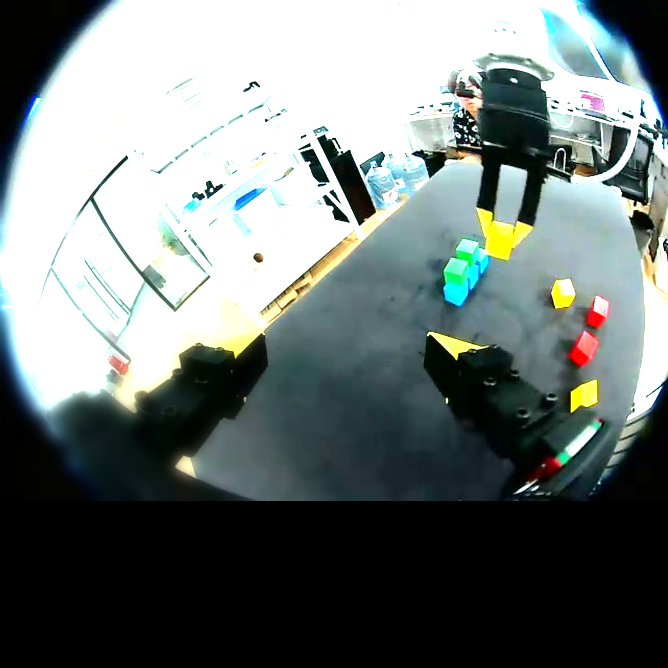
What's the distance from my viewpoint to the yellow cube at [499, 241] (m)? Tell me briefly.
Roughly 0.21 m from the viewpoint.
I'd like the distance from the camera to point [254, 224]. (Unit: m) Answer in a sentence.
Point [254, 224] sits about 1.37 m away.
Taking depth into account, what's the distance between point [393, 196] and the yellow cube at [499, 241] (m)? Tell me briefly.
About 1.96 m apart.
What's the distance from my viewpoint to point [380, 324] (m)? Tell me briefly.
Roughly 0.35 m.
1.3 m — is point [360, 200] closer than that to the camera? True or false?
false
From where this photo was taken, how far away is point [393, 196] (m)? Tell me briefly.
About 2.06 m from the camera.
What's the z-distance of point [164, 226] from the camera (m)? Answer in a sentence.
I'd estimate 2.14 m.
